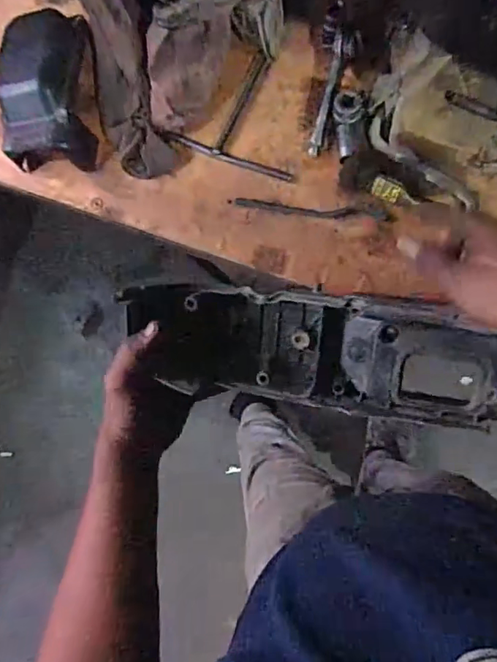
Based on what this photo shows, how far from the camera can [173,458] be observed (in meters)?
1.180

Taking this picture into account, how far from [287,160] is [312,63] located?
11.8 cm

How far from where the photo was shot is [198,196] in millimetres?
600

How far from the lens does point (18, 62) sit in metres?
0.570

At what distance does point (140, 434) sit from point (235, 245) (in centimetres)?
23.5

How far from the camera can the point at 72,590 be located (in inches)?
16.20

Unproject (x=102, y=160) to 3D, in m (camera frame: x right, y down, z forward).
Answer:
(-0.168, -0.199, 0.606)

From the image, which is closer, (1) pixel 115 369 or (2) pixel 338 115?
(1) pixel 115 369

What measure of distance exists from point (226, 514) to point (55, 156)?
854mm

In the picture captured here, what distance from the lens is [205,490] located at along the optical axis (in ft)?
3.900

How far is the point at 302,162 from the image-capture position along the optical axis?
57.3cm

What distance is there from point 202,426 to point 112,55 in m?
0.829

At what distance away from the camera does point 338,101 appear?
0.540 meters

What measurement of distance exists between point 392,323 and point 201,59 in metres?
0.358

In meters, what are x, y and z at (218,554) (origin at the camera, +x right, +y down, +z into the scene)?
(-0.063, 0.477, 1.146)

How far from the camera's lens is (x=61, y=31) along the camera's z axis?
22.44 inches

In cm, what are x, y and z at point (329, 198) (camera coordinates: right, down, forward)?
(8.9, -14.5, 56.1)

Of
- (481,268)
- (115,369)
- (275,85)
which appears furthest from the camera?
(275,85)

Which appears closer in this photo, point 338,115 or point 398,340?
point 398,340

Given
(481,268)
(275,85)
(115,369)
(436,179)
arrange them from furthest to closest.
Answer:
(275,85) → (436,179) → (115,369) → (481,268)

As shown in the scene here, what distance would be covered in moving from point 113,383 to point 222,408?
82.7 cm

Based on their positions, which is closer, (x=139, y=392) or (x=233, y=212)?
(x=139, y=392)

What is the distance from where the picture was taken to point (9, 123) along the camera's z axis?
1.935ft
